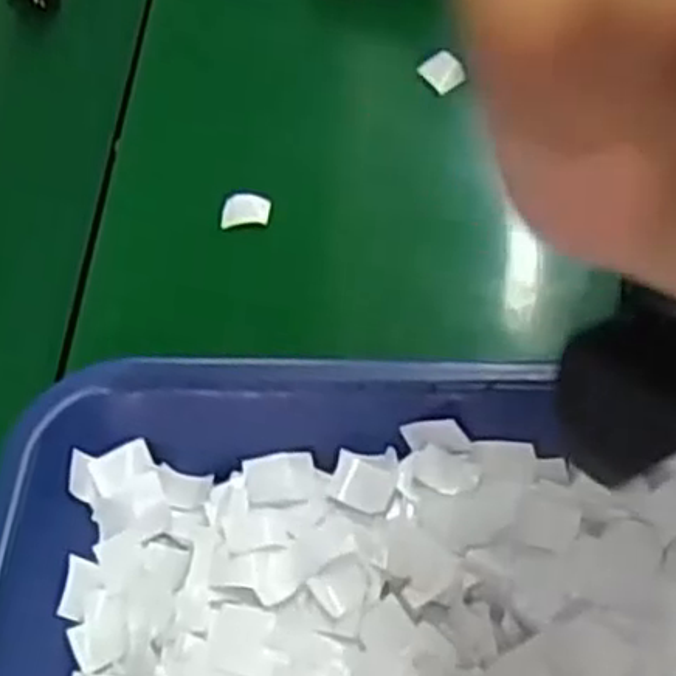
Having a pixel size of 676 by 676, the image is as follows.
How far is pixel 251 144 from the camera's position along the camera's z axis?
52.1 centimetres

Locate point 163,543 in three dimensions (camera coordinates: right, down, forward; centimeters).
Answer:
(-5.7, 6.7, 33.2)

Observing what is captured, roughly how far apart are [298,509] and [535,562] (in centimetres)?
7.5

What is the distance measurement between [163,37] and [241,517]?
271 mm

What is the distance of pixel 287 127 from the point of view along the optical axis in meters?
0.518

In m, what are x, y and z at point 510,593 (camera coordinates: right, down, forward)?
(0.050, 0.074, 0.300)

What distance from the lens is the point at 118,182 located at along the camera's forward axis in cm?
52.8

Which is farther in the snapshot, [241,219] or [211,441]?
[241,219]

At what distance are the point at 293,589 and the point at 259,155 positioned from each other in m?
0.274

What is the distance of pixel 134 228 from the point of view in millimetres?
541

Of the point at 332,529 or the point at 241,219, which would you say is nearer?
the point at 332,529

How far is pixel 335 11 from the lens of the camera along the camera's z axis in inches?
19.45

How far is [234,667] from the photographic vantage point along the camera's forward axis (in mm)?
300

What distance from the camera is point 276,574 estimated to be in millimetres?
316

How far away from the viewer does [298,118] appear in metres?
0.513

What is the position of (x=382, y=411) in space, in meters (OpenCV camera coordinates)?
(0.014, 0.024, 0.335)

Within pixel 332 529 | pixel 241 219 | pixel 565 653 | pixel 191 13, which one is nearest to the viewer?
pixel 565 653

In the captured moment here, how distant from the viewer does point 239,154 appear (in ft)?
1.719

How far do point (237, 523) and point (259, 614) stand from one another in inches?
1.22

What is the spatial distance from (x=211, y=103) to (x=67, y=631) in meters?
0.287

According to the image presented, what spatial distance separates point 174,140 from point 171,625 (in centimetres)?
28.4

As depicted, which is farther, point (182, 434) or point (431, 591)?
point (182, 434)

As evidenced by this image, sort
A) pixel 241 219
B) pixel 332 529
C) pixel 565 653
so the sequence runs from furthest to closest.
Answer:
pixel 241 219 → pixel 332 529 → pixel 565 653
